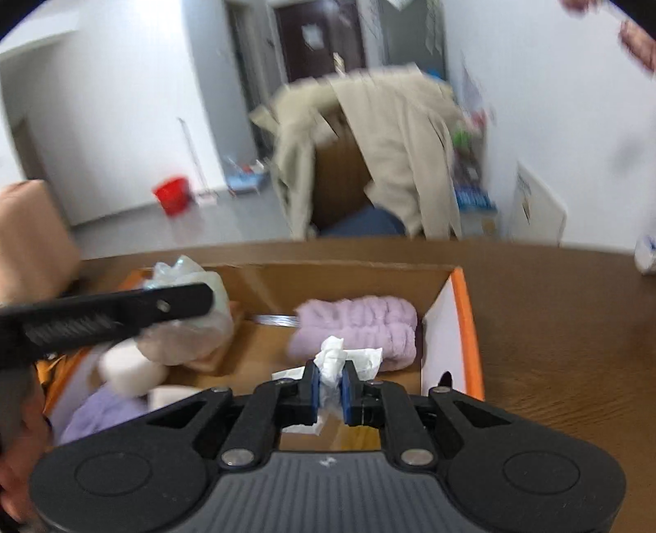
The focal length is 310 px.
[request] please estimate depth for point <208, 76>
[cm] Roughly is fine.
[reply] Point <208, 76> lies at roughly 194 cm from the camera.
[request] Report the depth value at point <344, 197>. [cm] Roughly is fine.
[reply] The distance between the lens and point <344, 197> is 85 cm.
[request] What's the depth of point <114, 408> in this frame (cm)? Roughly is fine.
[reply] Point <114, 408> is at a depth of 21 cm.
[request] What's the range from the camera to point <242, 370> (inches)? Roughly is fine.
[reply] Along the camera's viewing axis, point <242, 370> is 10 in out.
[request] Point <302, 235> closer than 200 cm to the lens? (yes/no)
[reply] Yes.
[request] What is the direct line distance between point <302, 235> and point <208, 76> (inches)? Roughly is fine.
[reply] From point <302, 235> to point <208, 76> it is 86 in.
